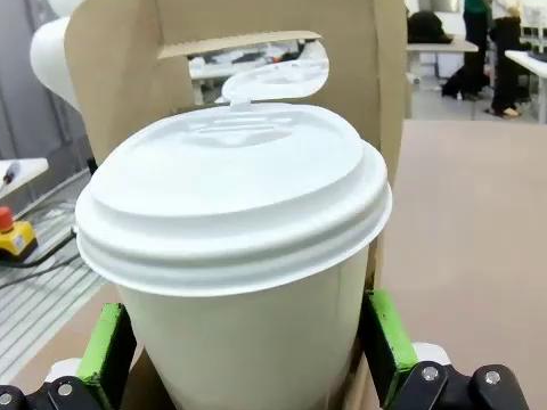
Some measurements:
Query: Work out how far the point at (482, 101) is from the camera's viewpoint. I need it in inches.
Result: 156.2 in
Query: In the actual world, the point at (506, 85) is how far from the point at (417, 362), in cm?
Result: 426.1 cm
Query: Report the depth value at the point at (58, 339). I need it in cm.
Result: 29.1 cm
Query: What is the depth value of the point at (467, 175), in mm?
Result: 482 mm
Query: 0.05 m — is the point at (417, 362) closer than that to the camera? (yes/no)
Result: no
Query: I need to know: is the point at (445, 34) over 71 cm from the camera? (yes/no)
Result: yes
